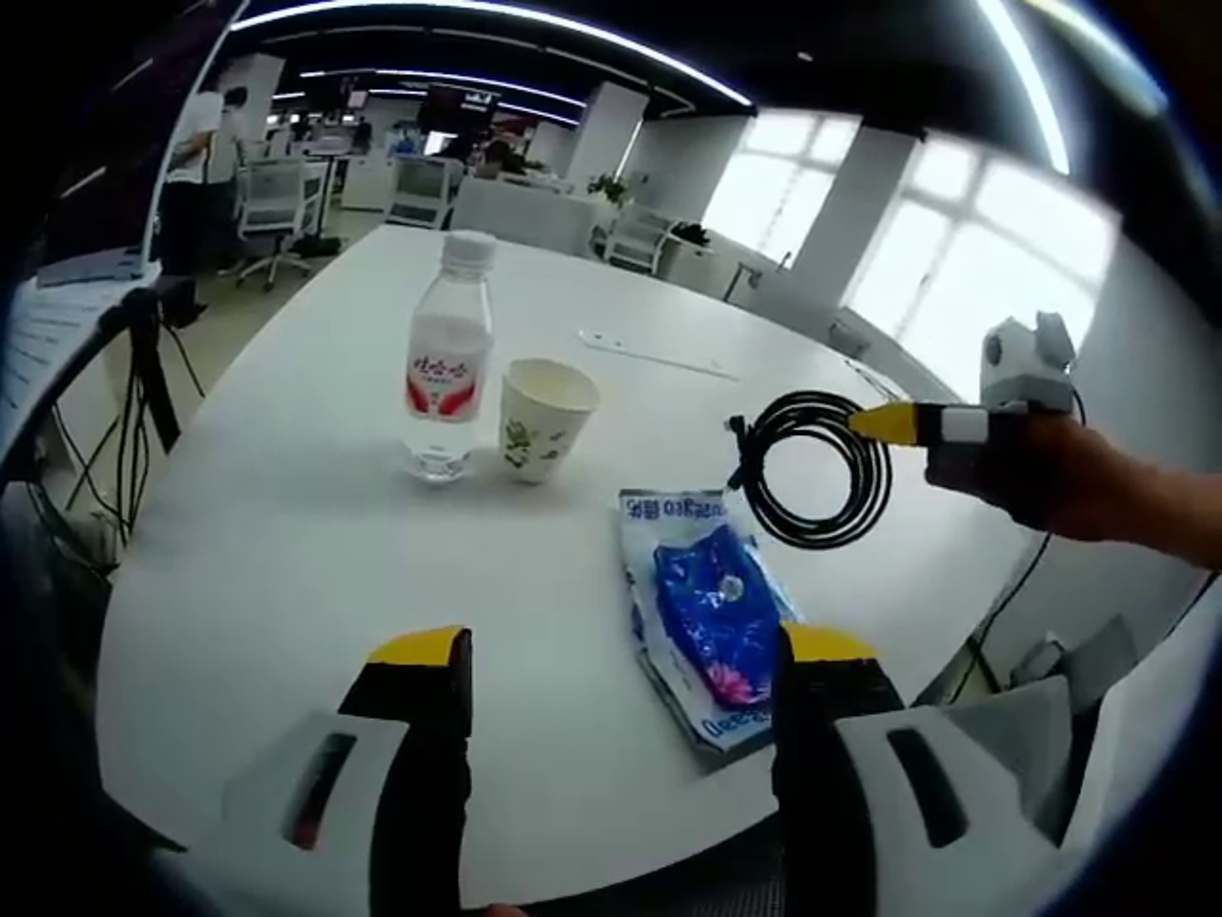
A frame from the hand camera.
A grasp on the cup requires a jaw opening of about 2 inches.
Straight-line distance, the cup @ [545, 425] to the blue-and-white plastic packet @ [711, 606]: 7 inches.
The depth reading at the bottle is 8 inches.
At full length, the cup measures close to 4 inches.
